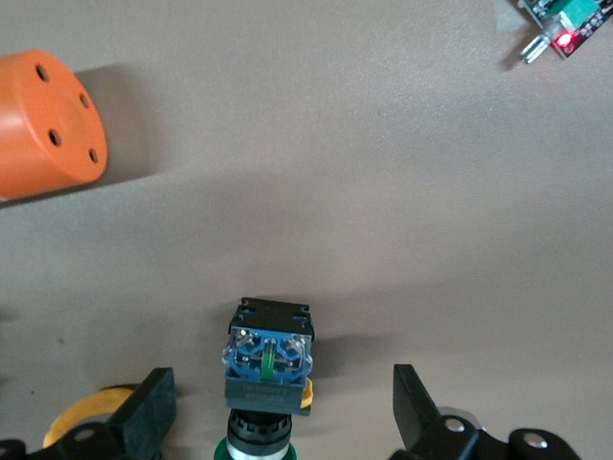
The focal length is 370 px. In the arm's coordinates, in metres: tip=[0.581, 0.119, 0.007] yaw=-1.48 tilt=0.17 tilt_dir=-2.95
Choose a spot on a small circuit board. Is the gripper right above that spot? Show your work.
Small circuit board: at (567, 21)
Going straight down, the gripper lands at: (286, 374)
Error right in the picture ~ 0.108 m
Error up in the picture ~ 0.141 m
Picture right, in the arm's axes = (cos(yaw), sin(yaw)) = (cos(-1.48), sin(-1.48)) = (0.091, -0.996)
Picture up, in the arm's axes = (-sin(yaw), cos(yaw)) = (0.996, 0.091)
Move = error right * picture right + error up * picture up = 0.108 * (0.091, -0.996) + 0.141 * (0.996, 0.091) = (0.150, -0.095) m
Target = tip + move = (0.581, 0.119) + (0.150, -0.095) = (0.731, 0.024) m
Length of the move = sqrt(0.150**2 + (-0.095)**2) = 0.178 m
Lined up (within 0.02 m)? 0.178 >= 0.02, so no
